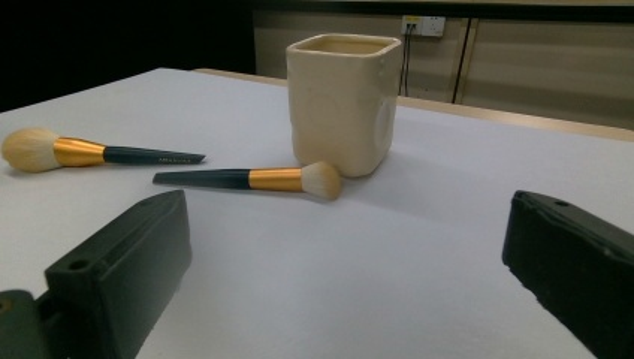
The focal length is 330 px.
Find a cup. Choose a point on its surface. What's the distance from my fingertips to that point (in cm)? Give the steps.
Where the fingertips would meet: at (342, 197), depth ~ 11.2 cm
Cup: at (341, 65), depth ~ 23.8 cm
Forward = object depth - fingertip depth = 23.8 - 11.2 = 12.6 cm
Right of the fingertips ~ 1.0 cm
Down from the fingertips ~ -9.0 cm
Distance = sqrt(forward**2 + right**2 + down**2) = sqrt(12.6**2 + 1.0**2 + (-9.0)**2) = 15.5 cm
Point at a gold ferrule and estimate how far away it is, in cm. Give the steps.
Location: (78, 153)
Opposite edges: (79, 139), (79, 165)
Size in the image = 165 - 139 = 26 px
Actual size ~ 2.5 cm
Distance = focal length * actual size / size in the image = 330 * 2.5 / 26 = 31.7 cm
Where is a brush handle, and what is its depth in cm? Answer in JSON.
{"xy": [117, 154], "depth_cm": 32.1}
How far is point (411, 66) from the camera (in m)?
1.443
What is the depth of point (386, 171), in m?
0.304
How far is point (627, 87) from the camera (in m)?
1.120
